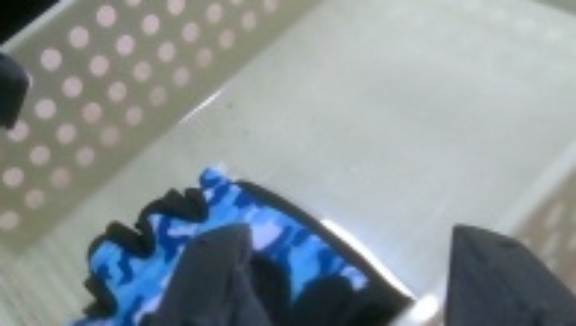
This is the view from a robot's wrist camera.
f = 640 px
> Give me the direct distance from the surface at [236, 118] to the surface at [210, 209]. Measure in meters.
About 0.075 metres.
> If I'm looking through this camera, how far away is the surface at [236, 118] in meters?
About 0.320 metres.
> Looking at this photo, what's the depth of the surface at [315, 92] in meters?
About 0.315 metres.
> What's the distance from my viewpoint to the surface at [448, 198] in meters?
About 0.254 metres.
> Depth estimate for the surface at [54, 104], please. Measure in meters.
About 0.284 metres.
> Measure the straight-line distance from the surface at [315, 92] to the surface at [63, 298]. Measure in meters.
About 0.151 metres.
> Compute the depth of the surface at [63, 298] in camera coordinates. Measure in meters.
About 0.278 metres.
